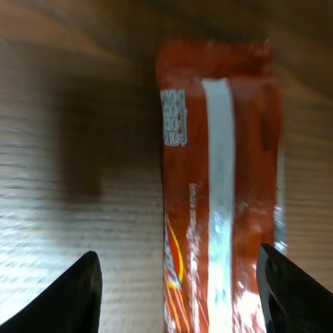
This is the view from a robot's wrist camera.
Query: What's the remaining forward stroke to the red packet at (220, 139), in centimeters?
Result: 3.3 cm along the approach axis.
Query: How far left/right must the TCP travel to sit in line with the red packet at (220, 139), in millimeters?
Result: Roughly 18 mm to the right for the red packet at (220, 139).
